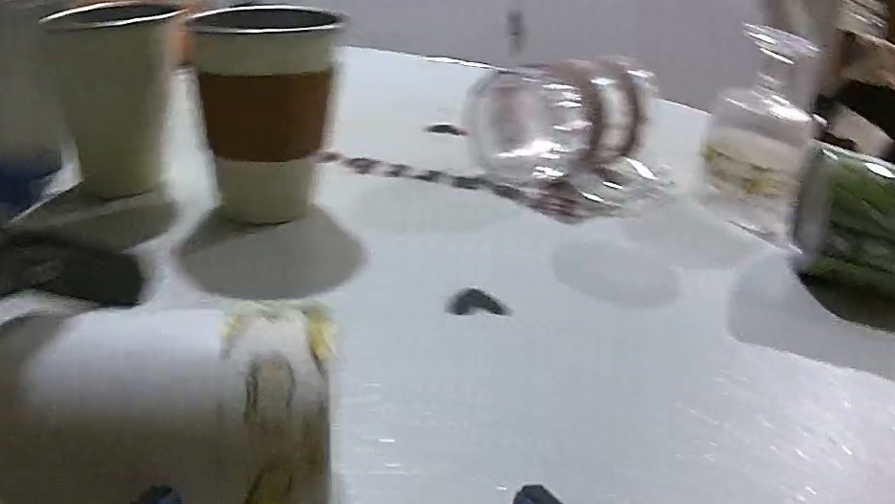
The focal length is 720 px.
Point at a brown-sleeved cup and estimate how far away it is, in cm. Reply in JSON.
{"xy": [261, 60], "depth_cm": 31.4}
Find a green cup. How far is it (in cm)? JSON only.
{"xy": [873, 224], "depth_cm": 30.4}
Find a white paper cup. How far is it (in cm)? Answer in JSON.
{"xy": [76, 415], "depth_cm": 15.7}
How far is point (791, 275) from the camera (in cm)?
35.6
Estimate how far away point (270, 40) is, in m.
0.31
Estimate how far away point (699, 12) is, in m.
1.09
